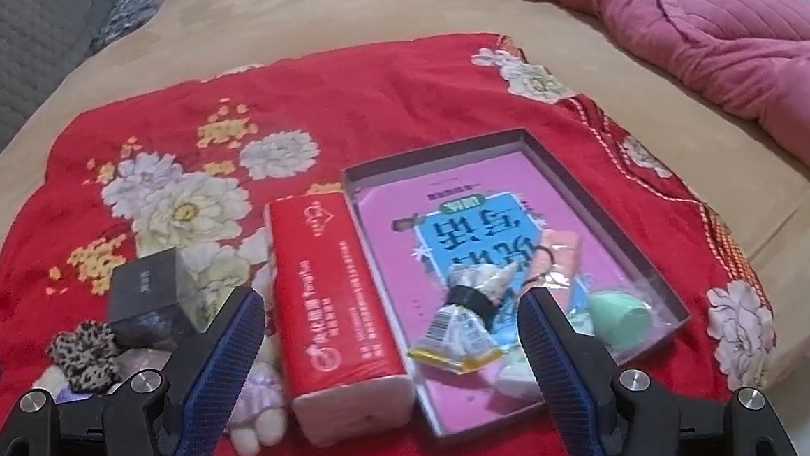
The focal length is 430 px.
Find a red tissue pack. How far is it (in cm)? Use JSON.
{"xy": [334, 289], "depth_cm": 28.1}
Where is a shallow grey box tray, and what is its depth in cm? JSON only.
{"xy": [564, 214], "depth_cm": 42.7}
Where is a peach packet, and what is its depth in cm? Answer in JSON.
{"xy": [565, 254], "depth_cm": 36.3}
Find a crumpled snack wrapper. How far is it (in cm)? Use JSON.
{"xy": [460, 331], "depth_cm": 29.7}
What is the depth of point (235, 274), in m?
0.398
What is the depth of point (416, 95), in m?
0.630
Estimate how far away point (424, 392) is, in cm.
29.4
